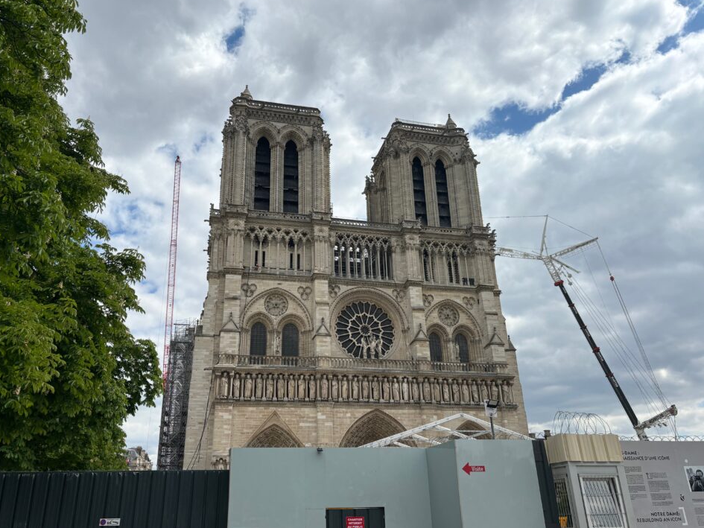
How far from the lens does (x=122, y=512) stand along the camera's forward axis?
1284 centimetres

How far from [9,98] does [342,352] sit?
28905 mm

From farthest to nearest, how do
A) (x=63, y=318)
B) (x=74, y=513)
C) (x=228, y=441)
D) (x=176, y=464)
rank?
(x=176, y=464) → (x=228, y=441) → (x=74, y=513) → (x=63, y=318)

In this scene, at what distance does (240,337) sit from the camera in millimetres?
34673

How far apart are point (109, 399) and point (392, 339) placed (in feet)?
89.3

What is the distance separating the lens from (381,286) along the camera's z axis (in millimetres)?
39087

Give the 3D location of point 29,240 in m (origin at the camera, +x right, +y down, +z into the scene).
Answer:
(-4.62, -0.34, 7.72)

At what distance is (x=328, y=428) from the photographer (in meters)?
32.4

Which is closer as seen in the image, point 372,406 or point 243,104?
point 372,406

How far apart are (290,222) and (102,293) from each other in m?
27.5

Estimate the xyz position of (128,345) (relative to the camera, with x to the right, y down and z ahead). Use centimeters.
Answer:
(-563, 204, 1363)

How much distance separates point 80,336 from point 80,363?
0.81 meters

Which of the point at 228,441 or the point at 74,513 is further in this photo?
the point at 228,441

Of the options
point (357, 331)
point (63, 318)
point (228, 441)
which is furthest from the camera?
point (357, 331)

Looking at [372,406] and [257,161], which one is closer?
[372,406]

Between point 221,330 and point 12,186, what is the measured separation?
88.0 feet

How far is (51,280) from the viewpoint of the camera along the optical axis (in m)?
10.9

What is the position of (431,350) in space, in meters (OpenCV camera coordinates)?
(5.69, 6.17, 39.13)

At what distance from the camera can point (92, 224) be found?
13729 mm

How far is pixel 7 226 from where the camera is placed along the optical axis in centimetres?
774

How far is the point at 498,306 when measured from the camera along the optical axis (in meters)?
40.4

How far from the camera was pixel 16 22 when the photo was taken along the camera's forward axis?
9575 mm

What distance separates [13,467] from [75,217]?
5.97 metres
